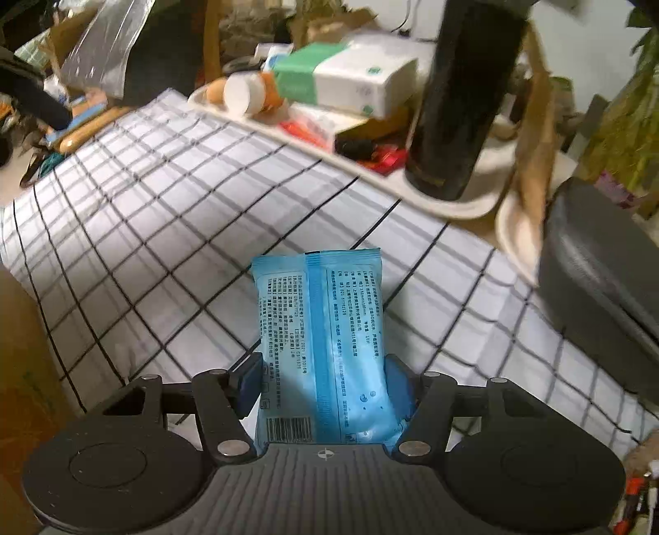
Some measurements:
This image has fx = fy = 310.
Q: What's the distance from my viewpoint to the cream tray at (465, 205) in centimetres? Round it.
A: 25
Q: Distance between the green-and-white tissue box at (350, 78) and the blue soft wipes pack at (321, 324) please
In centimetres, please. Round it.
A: 24
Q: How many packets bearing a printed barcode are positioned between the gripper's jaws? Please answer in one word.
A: One
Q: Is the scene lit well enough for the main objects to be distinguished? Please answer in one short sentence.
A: Yes, the scene is lit well enough for the main objects to be distinguished.
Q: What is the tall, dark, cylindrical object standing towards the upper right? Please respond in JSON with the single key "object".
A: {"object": "black flask or bottle"}
